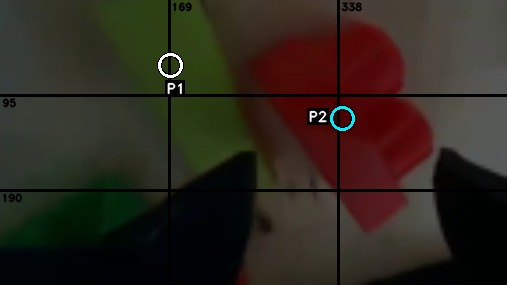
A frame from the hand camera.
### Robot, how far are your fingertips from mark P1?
5.6 cm.

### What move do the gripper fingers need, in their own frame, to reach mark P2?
Left by 0.2 cm, then up by 1.3 cm, then forward by 0.3 cm.

